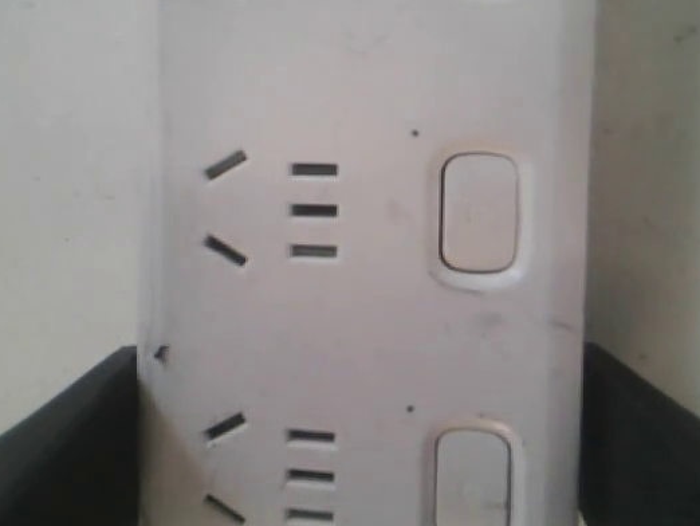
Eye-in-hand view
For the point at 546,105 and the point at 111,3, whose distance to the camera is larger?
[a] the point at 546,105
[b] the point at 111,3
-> b
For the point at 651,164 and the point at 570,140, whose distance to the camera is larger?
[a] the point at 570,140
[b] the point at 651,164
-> b
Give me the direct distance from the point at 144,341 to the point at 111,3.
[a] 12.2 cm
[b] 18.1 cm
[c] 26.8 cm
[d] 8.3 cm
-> d
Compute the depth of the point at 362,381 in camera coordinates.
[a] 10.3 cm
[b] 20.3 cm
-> a
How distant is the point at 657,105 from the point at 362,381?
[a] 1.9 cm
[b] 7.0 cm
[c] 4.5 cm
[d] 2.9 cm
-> b
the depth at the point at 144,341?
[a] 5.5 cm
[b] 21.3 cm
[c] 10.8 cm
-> c
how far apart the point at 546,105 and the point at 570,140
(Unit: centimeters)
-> 0.6 cm
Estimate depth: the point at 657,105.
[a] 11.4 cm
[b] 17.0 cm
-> a
